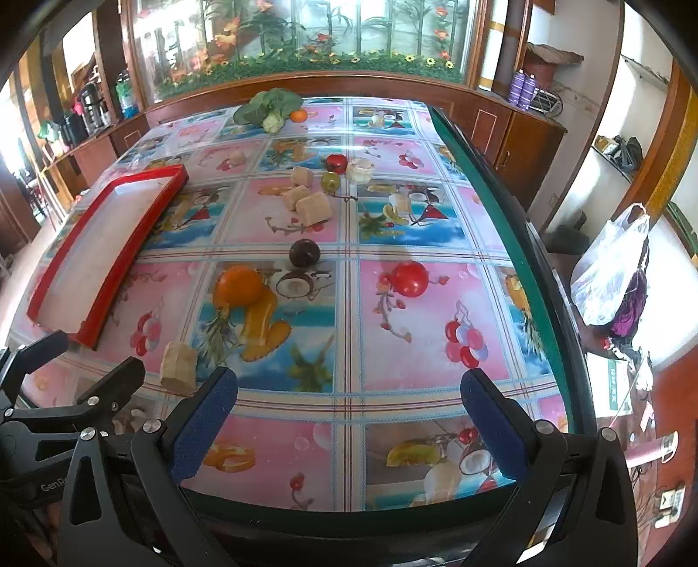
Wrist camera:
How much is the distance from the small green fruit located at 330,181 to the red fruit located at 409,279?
6.2 inches

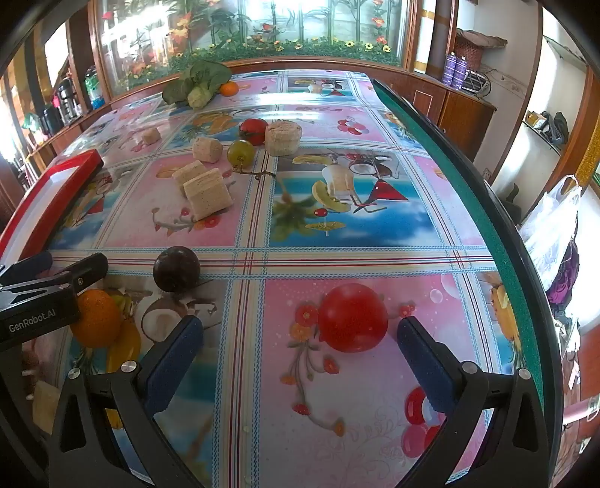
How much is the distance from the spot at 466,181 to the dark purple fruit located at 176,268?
10.8 inches

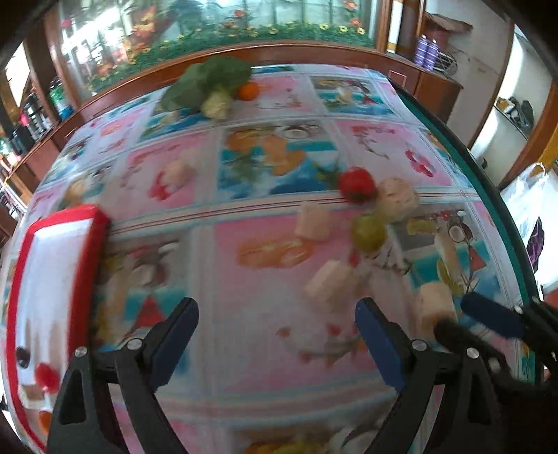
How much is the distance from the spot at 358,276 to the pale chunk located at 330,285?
1.4 inches

